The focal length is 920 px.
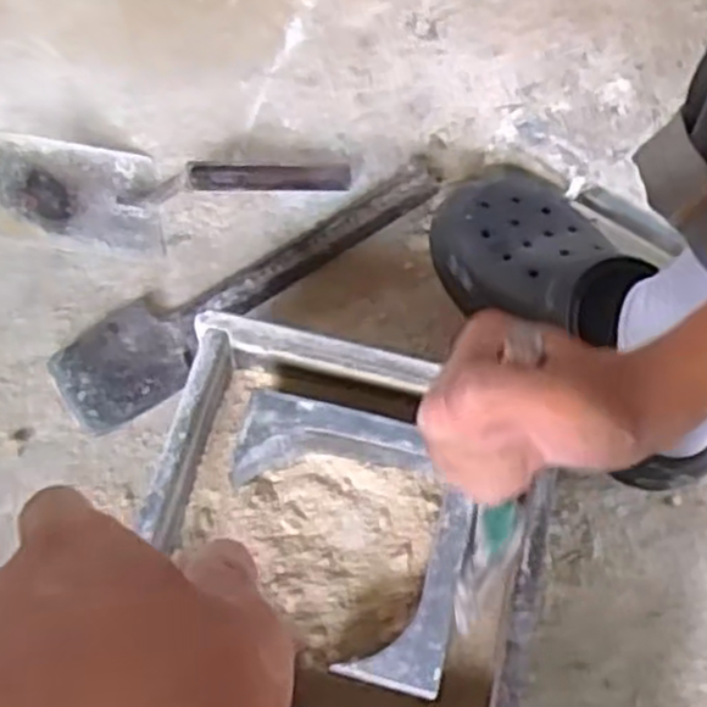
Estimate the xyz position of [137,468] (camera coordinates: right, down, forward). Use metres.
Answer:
(-0.159, 0.084, 0.683)

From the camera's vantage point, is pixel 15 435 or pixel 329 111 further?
pixel 329 111

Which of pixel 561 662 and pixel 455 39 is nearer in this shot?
pixel 561 662

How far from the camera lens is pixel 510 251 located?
0.67 m

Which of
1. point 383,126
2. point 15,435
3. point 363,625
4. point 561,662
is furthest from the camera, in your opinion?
point 383,126

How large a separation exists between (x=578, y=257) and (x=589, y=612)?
24.8 cm

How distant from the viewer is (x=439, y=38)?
2.776 feet

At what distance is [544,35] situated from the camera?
852 millimetres

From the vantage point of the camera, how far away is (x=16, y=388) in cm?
71.5

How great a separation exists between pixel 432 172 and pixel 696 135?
279 mm

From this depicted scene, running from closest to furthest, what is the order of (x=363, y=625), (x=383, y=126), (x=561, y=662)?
(x=363, y=625)
(x=561, y=662)
(x=383, y=126)

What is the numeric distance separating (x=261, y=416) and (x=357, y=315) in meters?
0.20

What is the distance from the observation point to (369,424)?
0.56 m

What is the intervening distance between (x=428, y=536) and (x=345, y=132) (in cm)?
38.9

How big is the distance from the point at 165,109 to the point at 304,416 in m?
0.38

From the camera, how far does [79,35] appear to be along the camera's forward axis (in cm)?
82.6

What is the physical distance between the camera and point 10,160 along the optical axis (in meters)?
0.71

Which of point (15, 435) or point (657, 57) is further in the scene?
point (657, 57)

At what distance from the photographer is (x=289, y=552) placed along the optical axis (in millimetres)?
573

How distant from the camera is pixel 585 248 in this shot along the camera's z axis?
0.67 meters

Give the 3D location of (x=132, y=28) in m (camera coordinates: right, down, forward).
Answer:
(-0.205, -0.300, 0.837)

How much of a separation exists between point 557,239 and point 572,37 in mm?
281

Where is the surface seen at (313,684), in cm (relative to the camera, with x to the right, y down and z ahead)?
(-2.2, 18.6, 53.2)
